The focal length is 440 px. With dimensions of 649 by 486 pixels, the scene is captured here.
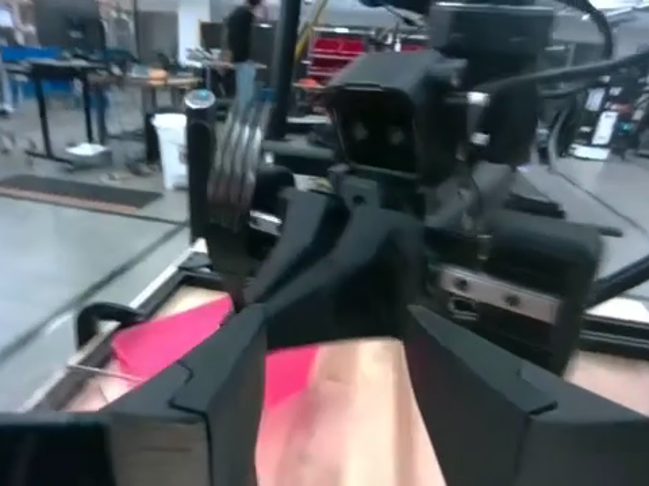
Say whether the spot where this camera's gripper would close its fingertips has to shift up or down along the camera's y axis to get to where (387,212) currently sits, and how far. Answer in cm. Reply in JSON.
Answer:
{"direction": "up", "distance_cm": 3.2}

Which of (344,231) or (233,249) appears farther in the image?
(233,249)

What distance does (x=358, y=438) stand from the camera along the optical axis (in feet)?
1.375

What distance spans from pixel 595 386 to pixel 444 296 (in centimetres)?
46.1

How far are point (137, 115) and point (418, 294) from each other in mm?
5081

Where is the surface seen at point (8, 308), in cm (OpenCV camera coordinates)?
(-150.2, 31.3, 197.4)

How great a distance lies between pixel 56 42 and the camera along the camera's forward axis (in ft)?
11.966

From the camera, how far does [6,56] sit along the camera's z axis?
4184 millimetres

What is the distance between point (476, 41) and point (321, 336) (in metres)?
0.165

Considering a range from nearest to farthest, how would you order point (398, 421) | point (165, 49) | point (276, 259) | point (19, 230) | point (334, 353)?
point (276, 259), point (398, 421), point (334, 353), point (19, 230), point (165, 49)

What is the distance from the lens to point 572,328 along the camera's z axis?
160 millimetres

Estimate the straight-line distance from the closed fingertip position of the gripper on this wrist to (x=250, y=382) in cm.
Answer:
3.3

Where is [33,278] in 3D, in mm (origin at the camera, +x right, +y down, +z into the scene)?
(-1560, 193, 2235)

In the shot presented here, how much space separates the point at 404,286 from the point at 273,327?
58 mm

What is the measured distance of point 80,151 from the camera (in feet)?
13.158

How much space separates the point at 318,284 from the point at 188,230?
3017 millimetres

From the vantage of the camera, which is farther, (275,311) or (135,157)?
(135,157)

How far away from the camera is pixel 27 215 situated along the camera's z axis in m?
2.989

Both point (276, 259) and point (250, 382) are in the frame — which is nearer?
point (250, 382)

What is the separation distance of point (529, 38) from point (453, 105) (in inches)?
2.77

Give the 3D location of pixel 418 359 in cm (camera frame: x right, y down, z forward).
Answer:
(2.0, 2.6, 9.7)

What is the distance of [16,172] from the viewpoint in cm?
379.2

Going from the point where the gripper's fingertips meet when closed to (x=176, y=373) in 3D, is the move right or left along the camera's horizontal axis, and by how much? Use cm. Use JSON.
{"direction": "left", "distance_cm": 2.7}

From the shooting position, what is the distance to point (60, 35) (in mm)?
3638

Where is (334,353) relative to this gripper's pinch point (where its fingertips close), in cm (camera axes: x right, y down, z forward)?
(0.9, 11.5, 42.9)

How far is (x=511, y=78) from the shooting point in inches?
8.87

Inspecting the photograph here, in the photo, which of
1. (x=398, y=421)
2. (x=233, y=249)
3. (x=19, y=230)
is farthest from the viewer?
(x=19, y=230)
